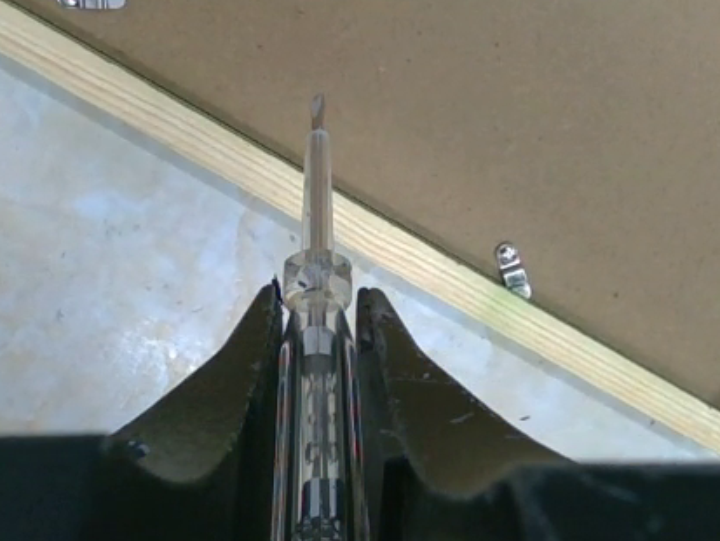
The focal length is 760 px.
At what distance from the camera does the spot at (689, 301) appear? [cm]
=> 29.3cm
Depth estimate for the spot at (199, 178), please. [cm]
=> 26.9cm
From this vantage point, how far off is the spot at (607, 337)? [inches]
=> 11.6in
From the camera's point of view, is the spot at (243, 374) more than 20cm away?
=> No
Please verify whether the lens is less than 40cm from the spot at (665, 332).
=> Yes
